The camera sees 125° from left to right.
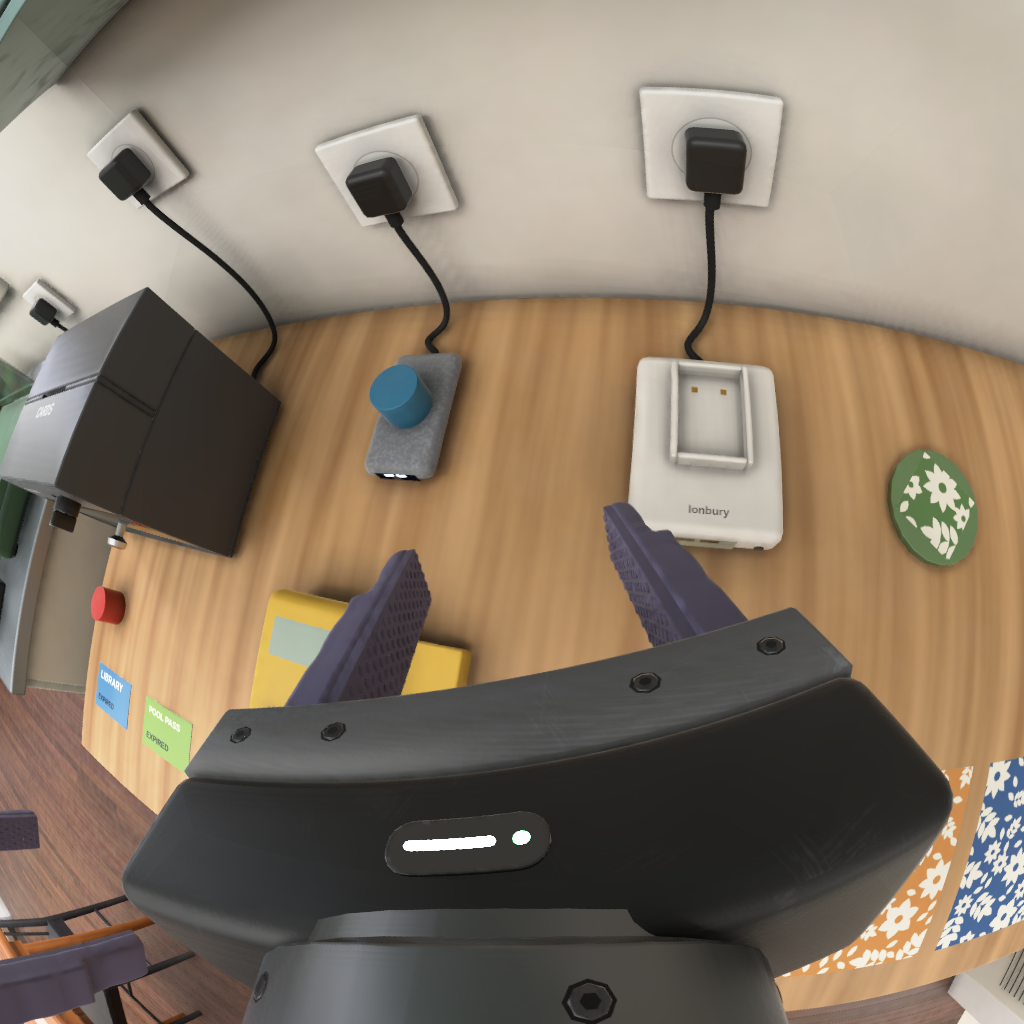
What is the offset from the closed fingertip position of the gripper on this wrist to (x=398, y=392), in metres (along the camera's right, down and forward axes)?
(-0.082, -0.102, 0.137)

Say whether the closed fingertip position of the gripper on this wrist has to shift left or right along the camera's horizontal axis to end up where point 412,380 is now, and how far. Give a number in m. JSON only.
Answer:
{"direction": "left", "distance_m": 0.072}

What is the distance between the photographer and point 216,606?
365 mm

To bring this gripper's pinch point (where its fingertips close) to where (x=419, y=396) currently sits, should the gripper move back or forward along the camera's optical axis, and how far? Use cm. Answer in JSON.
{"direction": "forward", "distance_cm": 14.2}

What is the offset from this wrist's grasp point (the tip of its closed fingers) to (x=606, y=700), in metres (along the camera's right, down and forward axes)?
(0.013, 0.010, -0.122)

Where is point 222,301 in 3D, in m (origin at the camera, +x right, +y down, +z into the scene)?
(-0.332, -0.241, 0.431)

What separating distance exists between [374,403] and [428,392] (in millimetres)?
42

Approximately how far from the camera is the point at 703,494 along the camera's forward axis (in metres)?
0.269

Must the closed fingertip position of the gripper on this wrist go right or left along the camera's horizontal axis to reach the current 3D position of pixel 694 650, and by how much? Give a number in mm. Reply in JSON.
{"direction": "right", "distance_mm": 28}

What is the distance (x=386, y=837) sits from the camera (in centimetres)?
4.5

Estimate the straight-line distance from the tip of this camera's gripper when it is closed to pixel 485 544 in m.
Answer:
0.140

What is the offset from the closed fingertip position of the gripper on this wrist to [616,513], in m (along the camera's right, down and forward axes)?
(0.037, -0.017, -0.018)

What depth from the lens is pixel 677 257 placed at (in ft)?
1.026

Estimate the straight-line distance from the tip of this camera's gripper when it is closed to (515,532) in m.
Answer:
0.137

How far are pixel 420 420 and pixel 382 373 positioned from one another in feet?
0.152

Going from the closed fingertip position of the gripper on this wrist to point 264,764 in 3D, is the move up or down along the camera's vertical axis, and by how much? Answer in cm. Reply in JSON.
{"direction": "down", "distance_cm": 2.4}

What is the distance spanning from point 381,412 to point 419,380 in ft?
0.118

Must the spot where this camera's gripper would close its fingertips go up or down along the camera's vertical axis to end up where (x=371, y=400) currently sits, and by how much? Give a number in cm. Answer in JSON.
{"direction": "up", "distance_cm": 9.8}

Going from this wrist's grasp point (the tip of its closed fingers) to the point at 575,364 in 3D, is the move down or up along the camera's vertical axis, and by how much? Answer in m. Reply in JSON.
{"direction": "up", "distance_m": 0.133}

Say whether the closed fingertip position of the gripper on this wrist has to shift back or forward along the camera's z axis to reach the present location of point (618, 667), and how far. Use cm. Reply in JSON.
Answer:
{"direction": "back", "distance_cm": 11.5}
